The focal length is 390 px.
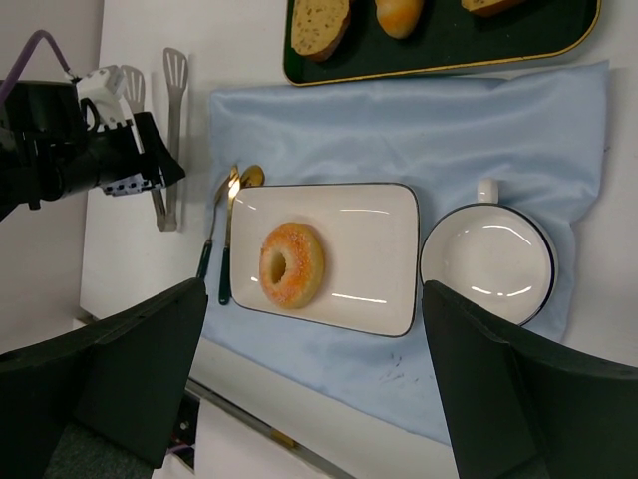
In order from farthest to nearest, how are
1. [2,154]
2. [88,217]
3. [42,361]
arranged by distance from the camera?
[88,217] → [2,154] → [42,361]

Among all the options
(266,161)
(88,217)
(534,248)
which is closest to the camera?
(534,248)

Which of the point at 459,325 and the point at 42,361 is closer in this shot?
the point at 42,361

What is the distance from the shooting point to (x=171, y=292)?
123 mm

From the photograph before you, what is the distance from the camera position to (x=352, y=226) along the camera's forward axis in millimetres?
421

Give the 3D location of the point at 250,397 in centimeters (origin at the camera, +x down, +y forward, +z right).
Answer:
(22.1, 53.6, -10.6)

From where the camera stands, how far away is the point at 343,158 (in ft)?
1.445

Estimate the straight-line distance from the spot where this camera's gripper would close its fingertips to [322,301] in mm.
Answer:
302

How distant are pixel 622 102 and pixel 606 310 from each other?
16.7 cm

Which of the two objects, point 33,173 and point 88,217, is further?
point 88,217

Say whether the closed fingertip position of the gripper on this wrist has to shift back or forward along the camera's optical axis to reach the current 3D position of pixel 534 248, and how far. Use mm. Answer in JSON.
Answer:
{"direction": "forward", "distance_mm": 159}

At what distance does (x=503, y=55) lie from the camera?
1.139 ft

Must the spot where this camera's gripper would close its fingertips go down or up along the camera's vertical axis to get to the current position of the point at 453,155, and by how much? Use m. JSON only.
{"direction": "up", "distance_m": 0.096}

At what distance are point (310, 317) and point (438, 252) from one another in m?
0.170

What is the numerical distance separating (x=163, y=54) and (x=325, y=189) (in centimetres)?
39.5

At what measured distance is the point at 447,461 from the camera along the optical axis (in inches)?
15.33

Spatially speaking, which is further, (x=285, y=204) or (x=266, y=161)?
(x=266, y=161)

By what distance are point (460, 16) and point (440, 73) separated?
0.055m

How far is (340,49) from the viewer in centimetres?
44.0

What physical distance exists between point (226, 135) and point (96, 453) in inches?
19.64

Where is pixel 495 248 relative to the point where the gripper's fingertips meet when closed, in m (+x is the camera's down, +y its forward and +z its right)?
(-0.008, 0.188, 0.151)

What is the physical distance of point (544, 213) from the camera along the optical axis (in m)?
0.328

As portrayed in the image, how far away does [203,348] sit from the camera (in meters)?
0.584

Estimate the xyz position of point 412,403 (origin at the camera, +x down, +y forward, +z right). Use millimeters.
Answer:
(173, 403, 87)

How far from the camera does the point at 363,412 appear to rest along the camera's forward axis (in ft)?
1.423

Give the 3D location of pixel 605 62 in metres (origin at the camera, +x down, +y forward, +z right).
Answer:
(-0.132, 0.294, 0.211)

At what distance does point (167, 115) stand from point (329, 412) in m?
0.500
